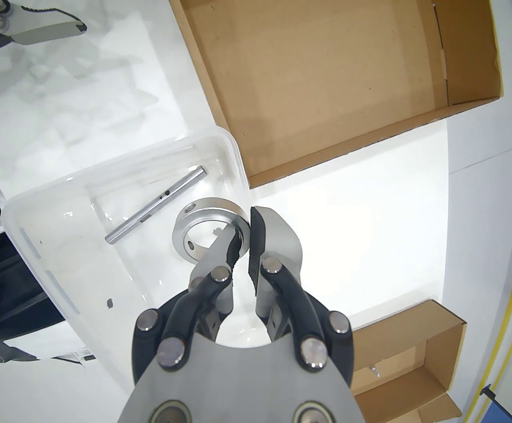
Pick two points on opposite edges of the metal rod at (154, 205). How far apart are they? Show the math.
True size ≈ 15.5 cm
Edge pixels: (106, 241), (204, 169)
Size in pixels = √((204 − 106)² + (241 − 169)²) = 122 px
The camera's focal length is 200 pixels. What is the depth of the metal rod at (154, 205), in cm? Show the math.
Distance = focal length × true size ÷ size in pixels = 200 × 15.5 ÷ 122 = 25.4 cm
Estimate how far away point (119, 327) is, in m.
0.28
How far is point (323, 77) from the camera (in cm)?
22.9
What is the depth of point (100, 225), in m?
0.24
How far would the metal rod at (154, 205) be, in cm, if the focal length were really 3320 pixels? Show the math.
Distance = focal length × true size ÷ size in pixels = 3320 × 15.5 ÷ 122 = 421.8 cm
